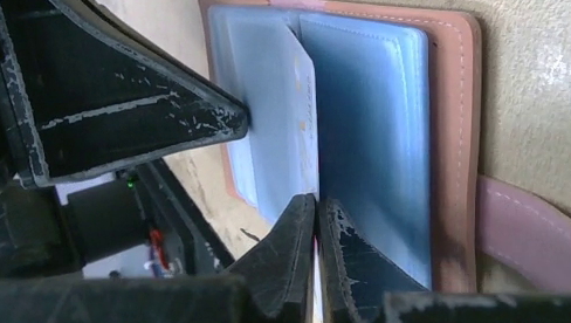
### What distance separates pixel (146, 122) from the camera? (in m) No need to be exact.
Its depth is about 0.21 metres.

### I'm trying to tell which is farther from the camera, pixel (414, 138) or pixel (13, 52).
The farther one is pixel (13, 52).

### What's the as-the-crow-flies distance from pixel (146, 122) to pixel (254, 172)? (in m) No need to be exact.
Roughly 0.05 metres.

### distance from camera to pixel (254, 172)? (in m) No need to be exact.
That's 0.23 metres.

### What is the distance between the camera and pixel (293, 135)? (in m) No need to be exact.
Maybe 0.19 metres.

